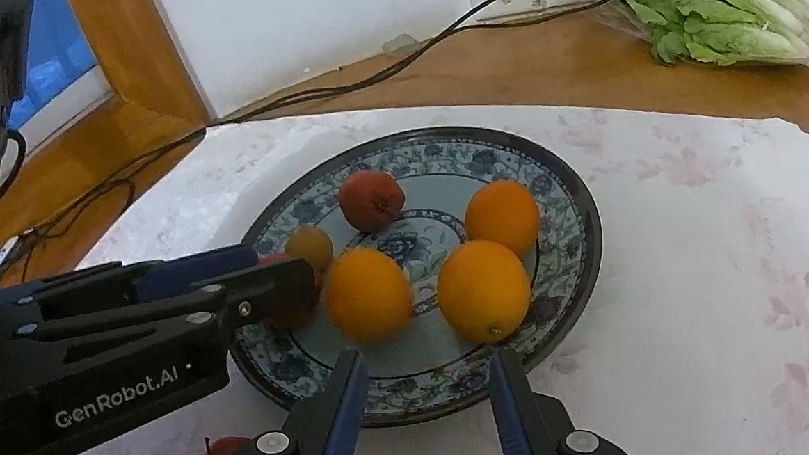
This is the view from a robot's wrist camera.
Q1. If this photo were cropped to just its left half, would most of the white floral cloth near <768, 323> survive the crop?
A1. No

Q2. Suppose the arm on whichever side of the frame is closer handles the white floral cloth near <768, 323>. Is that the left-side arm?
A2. No

